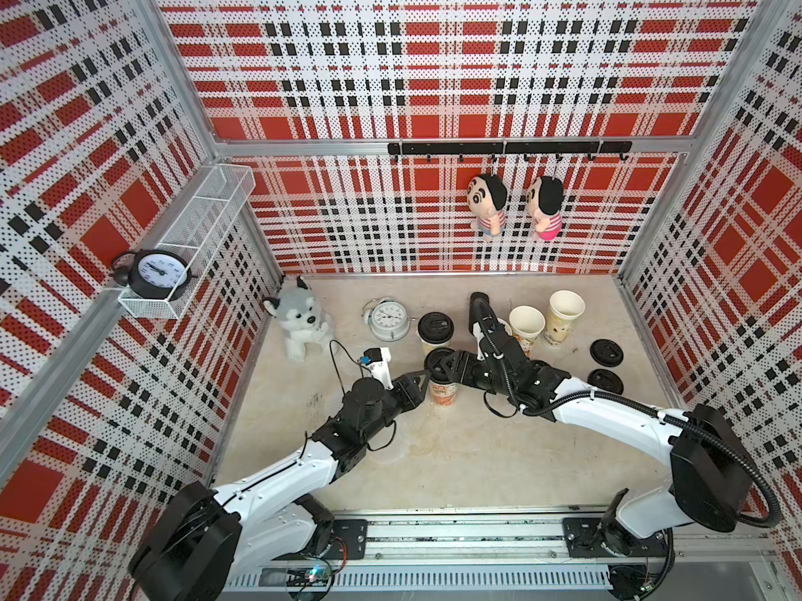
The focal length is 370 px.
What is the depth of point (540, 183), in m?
0.961
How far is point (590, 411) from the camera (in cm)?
53.0
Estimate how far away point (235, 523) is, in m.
0.426
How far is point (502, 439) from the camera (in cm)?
88.8
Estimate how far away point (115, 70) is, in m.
0.654
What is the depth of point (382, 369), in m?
0.739
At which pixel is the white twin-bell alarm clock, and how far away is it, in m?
(387, 319), 1.067 m
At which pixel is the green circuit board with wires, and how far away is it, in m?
(315, 579), 0.703 m
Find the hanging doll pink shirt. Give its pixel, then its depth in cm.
(545, 201), 95.9 cm
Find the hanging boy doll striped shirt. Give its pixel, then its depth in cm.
(488, 195), 92.6 cm
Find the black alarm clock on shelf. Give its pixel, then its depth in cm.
(164, 275), 65.2 cm
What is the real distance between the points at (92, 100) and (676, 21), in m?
1.090
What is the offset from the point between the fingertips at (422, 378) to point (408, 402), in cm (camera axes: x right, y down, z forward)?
-2.2, 3.0, -10.3
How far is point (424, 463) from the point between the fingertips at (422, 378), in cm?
20.6
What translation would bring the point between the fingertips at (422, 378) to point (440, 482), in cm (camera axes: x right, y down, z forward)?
4.1, 23.6, 0.4
